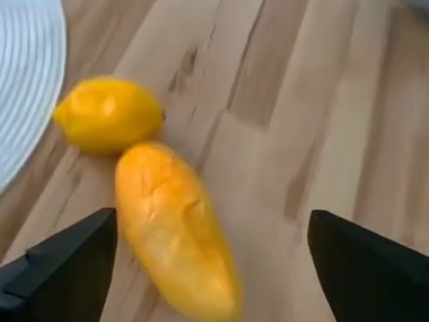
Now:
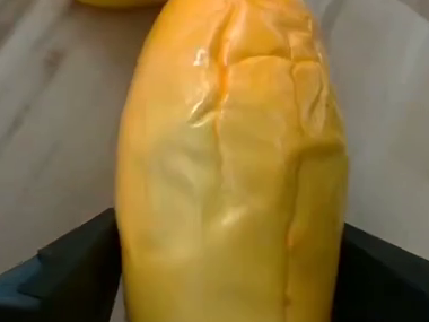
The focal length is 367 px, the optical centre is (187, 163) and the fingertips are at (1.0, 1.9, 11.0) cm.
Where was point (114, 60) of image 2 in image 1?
[103, 176]
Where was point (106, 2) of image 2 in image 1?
[96, 152]
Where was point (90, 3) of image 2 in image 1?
[89, 153]
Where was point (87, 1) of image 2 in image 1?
[88, 152]
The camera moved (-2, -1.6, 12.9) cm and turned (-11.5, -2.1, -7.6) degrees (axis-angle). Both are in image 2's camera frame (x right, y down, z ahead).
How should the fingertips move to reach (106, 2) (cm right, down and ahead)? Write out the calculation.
In image 1: (96, 152)
Lens distortion: small
Without the rotation = (96, 152) rotated by (11.5, 2.1, 7.6) degrees = (115, 66)
Disparity in y = 66 - 2 = 64 px
Pixels from centre = 66 - 163 = -97 px
Depth = (focal length · move down - pixels from centre · move ahead) / disparity = (367 · (-1.6) - (-97) · 12.9) / 64 = (-587.2 - (-1251.3)) / 64 = 664.1 / 64 = 10.4 cm
Right of the camera = (x - centre x) · depth / focal length = (106 - 187) · 10.4 / 367 = -2.3 cm
Down from the camera = (y - centre y) · depth / focal length = (2 - 163) · 10.4 / 367 = -4.6 cm
From the fingertips = (right, down, depth) - fingertips = (-2.3, -4.6, 10.4) - (1.0, 1.9, 11.0) = (-3.3, -6.5, -0.6) cm
Would closing now pinch that exact spot? no
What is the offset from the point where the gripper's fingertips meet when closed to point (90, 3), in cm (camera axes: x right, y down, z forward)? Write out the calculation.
In image 1: (89, 153)
Lens distortion: small
Without the rotation = (89, 153) rotated by (11.5, 2.1, 7.6) degrees = (108, 66)
Disparity in y = 66 - 3 = 63 px
Pixels from centre = 66 - 163 = -97 px
Depth = (focal length · move down - pixels from centre · move ahead) / disparity = (367 · (-1.6) - (-97) · 12.9) / 63 = (-587.2 - (-1251.3)) / 63 = 664.1 / 63 = 10.5 cm
Right of the camera = (x - centre x) · depth / focal length = (90 - 187) · 10.5 / 367 = -2.8 cm
Down from the camera = (y - centre y) · depth / focal length = (3 - 163) · 10.5 / 367 = -4.6 cm
From the fingertips = (right, down, depth) - fingertips = (-2.8, -4.6, 10.5) - (1.0, 1.9, 11.0) = (-3.8, -6.5, -0.5) cm
Would closing now pinch that exact spot? no
